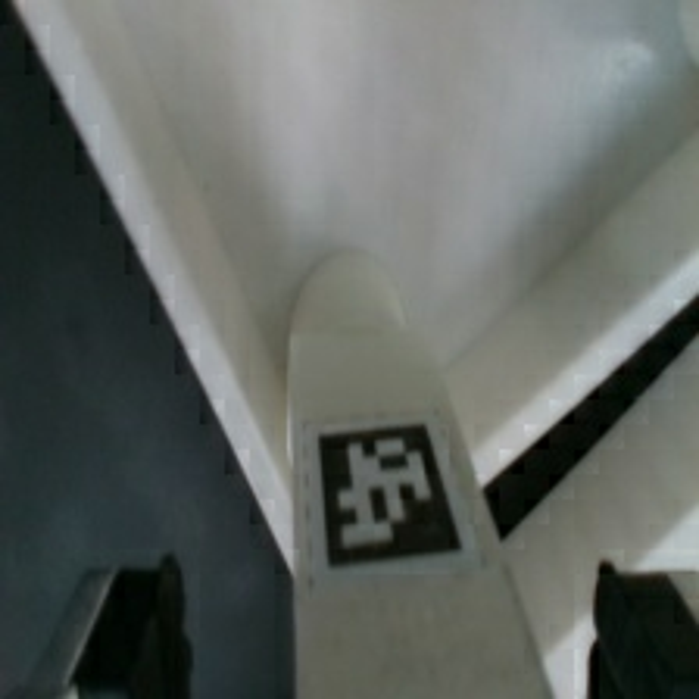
| depth of pixel x=572, y=263 | 13.9 cm |
| depth of pixel x=148, y=195 | 10.0 cm |
| depth of pixel x=435, y=279 | 13.7 cm |
| depth of pixel x=126, y=566 | 15.5 cm |
| depth of pixel x=597, y=254 | 13.6 cm |
| depth of pixel x=39, y=635 | 15.5 cm |
| pixel x=438, y=39 camera range | 12.1 cm |
| dist pixel x=126, y=566 to pixel x=572, y=263 | 14.4 cm |
